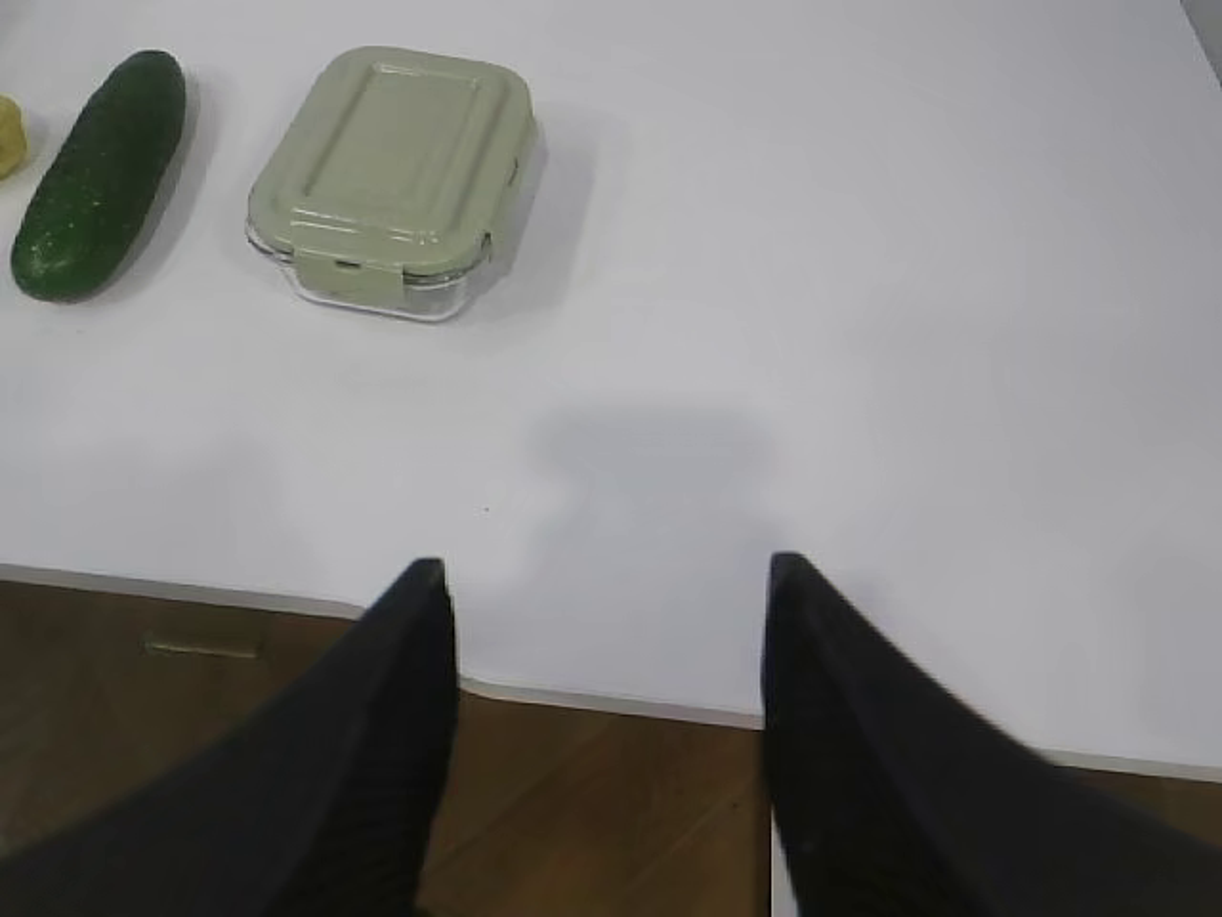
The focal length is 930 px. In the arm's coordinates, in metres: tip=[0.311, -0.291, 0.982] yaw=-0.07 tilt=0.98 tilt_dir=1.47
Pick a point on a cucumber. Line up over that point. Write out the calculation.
Cucumber: pixel (86, 211)
Where the gripper would land: (561, 862)
Gap right in the image ≈ -0.215 m
Gap up in the image ≈ 0.265 m
Image right, in the arm's axes = (cos(yaw), sin(yaw)) = (cos(-0.07), sin(-0.07)) = (0.998, -0.070)
Image up, in the arm's axes = (-sin(yaw), cos(yaw)) = (0.070, 0.998)
Move = gap right · image right + gap up · image up = -0.215 · (0.998, -0.070) + 0.265 · (0.070, 0.998) = (-0.196, 0.280) m
New position = tip + move = (0.311, -0.291) + (-0.196, 0.280) = (0.115, -0.011) m
Length of the move = √((-0.196)² + 0.280²) = 0.342 m
Already lined up (within 0.02 m)? 0.342 ≥ 0.02, so no
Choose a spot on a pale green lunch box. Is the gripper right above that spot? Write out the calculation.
Pale green lunch box: pixel (388, 191)
Where the gripper would land: (561, 862)
Gap right in the image ≈ -0.079 m
Gap up in the image ≈ 0.260 m
Image right, in the arm's axes = (cos(yaw), sin(yaw)) = (cos(-0.07), sin(-0.07)) = (0.998, -0.070)
Image up, in the arm's axes = (-sin(yaw), cos(yaw)) = (0.070, 0.998)
Move = gap right · image right + gap up · image up = -0.079 · (0.998, -0.070) + 0.260 · (0.070, 0.998) = (-0.061, 0.265) m
New position = tip + move = (0.311, -0.291) + (-0.061, 0.265) = (0.250, -0.026) m
Length of the move = √((-0.061)² + 0.265²) = 0.272 m
Lined up (within 0.02 m)? 0.272 ≥ 0.02, so no
